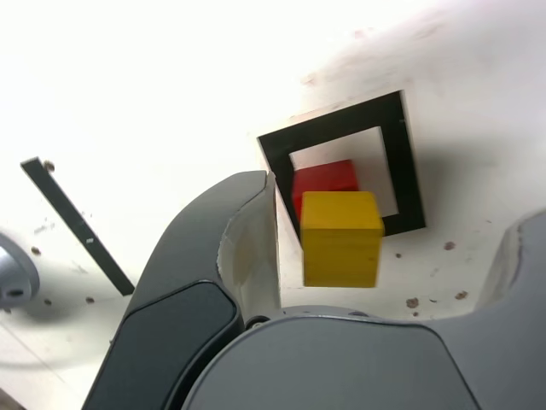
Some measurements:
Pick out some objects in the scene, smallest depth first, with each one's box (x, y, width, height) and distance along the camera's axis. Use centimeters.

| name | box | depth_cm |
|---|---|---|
| black square frame | [258, 91, 168, 146] | 21.3 |
| red cube | [292, 160, 67, 60] | 21.4 |
| black strip | [20, 158, 115, 138] | 27.4 |

